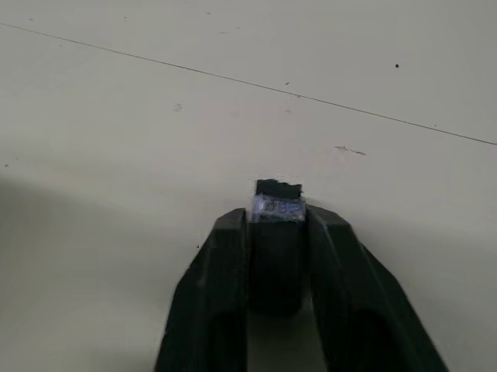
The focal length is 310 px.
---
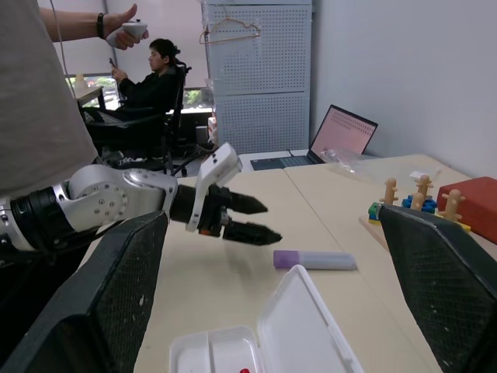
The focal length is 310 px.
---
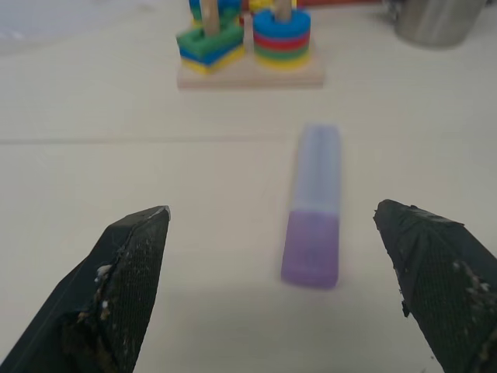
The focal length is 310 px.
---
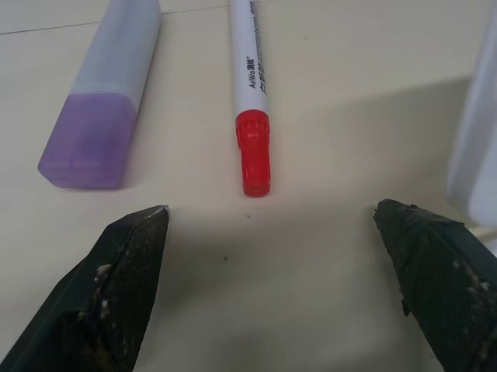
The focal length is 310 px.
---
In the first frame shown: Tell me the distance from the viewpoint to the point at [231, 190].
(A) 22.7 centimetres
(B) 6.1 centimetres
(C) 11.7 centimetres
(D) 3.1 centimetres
C
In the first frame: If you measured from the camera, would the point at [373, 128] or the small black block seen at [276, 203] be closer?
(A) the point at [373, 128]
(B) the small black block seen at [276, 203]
B
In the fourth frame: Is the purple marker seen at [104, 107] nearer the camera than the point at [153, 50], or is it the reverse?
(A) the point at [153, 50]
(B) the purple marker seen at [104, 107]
B
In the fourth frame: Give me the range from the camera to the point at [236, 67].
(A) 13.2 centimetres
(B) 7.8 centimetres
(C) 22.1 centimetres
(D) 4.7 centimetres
A
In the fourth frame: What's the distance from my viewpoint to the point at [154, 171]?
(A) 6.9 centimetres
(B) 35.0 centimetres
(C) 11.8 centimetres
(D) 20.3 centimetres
C
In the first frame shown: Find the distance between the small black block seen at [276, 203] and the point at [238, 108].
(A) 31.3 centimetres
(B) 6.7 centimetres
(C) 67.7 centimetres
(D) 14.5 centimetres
B
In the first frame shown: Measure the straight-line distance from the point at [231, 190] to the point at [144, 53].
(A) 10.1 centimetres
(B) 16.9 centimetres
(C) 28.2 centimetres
A
